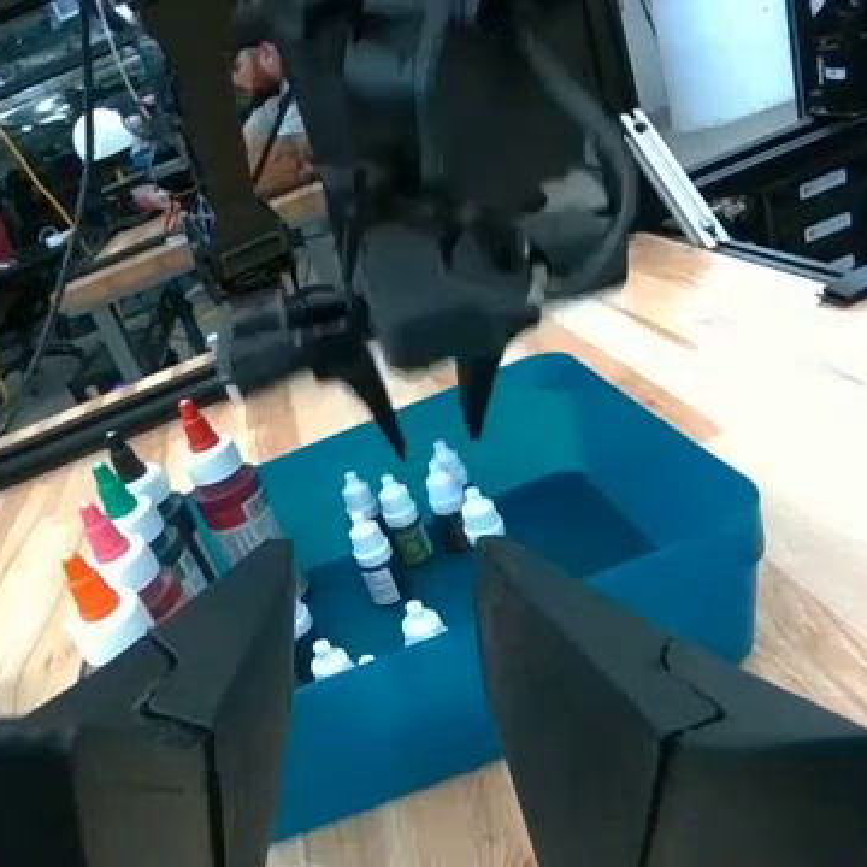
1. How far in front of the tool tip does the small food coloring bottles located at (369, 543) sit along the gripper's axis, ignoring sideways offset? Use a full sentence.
The approach-axis offset between the TCP and the small food coloring bottles located at (369, 543) is 242 mm.
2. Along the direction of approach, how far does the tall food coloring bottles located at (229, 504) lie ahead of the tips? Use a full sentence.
The forward distance from the fingertips along the tool axis to the tall food coloring bottles located at (229, 504) is 254 mm.
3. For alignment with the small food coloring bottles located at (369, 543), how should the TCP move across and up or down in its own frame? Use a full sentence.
It's 13 mm right and 120 mm down in the gripper's frame.
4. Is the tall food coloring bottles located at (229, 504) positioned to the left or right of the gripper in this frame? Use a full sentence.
Relative to the gripper, the tall food coloring bottles located at (229, 504) is on the left.
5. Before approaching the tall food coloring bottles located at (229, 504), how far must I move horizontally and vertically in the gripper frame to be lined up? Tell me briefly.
Move the gripper 55 mm left and 105 mm down.
